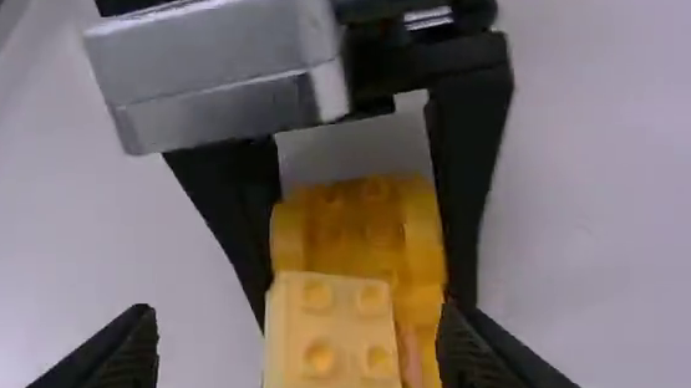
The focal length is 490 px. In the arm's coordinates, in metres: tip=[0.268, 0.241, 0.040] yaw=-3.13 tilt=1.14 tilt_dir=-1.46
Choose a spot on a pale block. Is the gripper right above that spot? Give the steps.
Pale block: at (333, 356)
Going straight down, the gripper lands at: (330, 372)
Gap right in the picture ~ 0.000 m
Gap up in the picture ~ 0.005 m
Picture right, in the arm's axes = (cos(yaw), sin(yaw)) = (cos(-3.13), sin(-3.13)) = (-1.000, -0.012)
Picture up, in the arm's axes = (-sin(yaw), cos(yaw)) = (0.012, -1.000)
Move = gap right * picture right + gap up * picture up = 0.000 * (-1.000, -0.012) + 0.005 * (0.012, -1.000) = (0.000, -0.005) m
New position = tip + move = (0.268, 0.241) + (0.000, -0.005) = (0.268, 0.236) m
Distance to move = sqrt(0.000**2 + (-0.005)**2) = 0.005 m
Lined up (within 0.02 m)? 0.005 < 0.02, so yes
